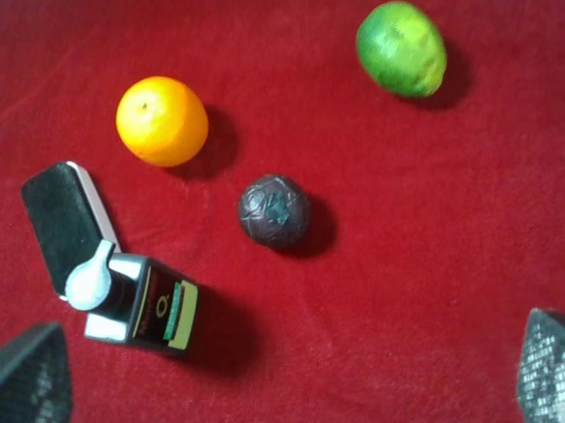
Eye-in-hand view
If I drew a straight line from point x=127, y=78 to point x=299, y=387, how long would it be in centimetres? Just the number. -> 34.4
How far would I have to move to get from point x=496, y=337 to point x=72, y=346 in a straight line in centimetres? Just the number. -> 34.9
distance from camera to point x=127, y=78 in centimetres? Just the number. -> 59.1
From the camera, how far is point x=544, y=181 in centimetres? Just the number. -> 45.7
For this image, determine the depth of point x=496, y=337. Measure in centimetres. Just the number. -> 43.2
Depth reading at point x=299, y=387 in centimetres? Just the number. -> 45.7
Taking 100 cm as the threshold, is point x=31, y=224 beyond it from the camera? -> no
